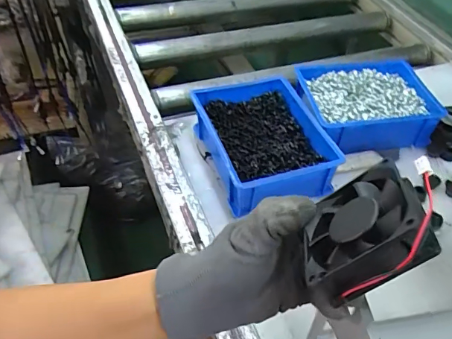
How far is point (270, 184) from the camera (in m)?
0.54
